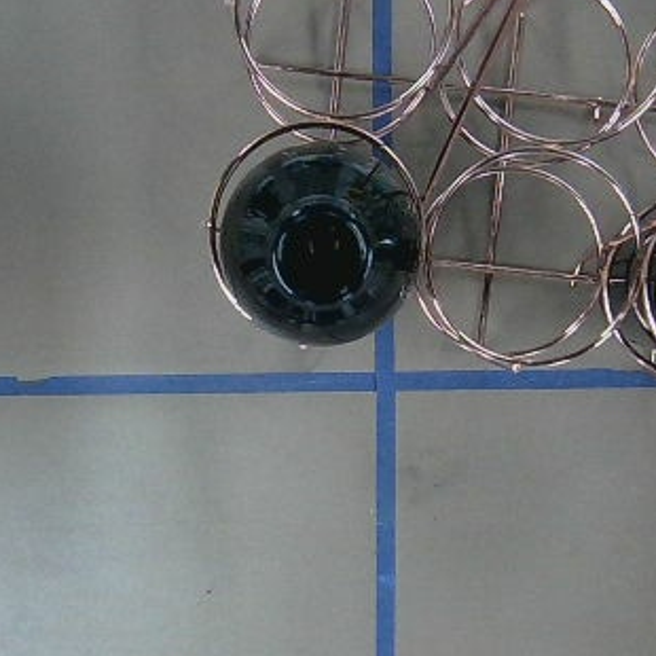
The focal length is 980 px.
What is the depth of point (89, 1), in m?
0.490
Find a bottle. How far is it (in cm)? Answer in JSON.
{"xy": [320, 231], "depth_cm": 24.3}
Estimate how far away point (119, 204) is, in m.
0.497
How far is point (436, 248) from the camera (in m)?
0.496
